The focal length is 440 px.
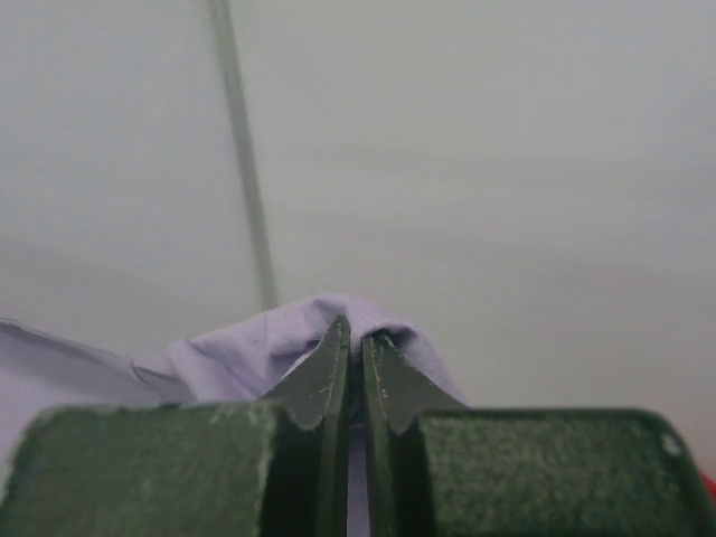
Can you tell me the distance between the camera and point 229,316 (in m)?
1.115

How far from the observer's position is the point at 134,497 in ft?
0.098

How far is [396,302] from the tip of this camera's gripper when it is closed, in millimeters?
837

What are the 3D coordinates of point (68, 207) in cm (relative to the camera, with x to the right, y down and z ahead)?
(-53.2, -12.3, 79.2)

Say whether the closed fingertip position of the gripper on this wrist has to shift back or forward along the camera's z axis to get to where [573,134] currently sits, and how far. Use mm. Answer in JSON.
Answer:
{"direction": "forward", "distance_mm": 491}

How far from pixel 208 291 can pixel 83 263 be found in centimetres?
28.6

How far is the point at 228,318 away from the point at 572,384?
798 mm

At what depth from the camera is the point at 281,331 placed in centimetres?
15.2

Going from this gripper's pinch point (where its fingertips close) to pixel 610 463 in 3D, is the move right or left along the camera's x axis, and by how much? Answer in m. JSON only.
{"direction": "right", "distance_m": 0.019}

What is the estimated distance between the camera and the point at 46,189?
785mm

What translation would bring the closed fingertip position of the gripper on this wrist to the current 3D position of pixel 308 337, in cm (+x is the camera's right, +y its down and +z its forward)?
(-1.6, 0.4, 0.1)

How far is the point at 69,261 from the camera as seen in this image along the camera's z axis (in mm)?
826

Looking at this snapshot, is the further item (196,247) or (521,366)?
(196,247)

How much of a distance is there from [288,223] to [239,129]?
9.58 inches

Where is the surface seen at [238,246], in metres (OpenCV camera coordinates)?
(-0.299, -0.069, 1.081)

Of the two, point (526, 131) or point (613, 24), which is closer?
point (613, 24)

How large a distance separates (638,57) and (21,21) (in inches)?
35.72

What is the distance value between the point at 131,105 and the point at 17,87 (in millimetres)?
167

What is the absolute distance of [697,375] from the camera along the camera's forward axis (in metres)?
0.658

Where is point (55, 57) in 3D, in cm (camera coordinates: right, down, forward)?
(-50.2, -35.8, 71.4)

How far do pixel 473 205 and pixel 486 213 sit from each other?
0.026m

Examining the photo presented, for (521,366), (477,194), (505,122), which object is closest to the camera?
(505,122)

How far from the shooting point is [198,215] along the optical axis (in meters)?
0.974

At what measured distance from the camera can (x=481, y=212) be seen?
0.772m

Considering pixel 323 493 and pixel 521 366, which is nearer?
pixel 323 493

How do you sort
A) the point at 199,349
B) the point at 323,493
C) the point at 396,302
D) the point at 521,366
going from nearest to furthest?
the point at 323,493, the point at 199,349, the point at 521,366, the point at 396,302

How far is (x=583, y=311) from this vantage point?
2.390 feet
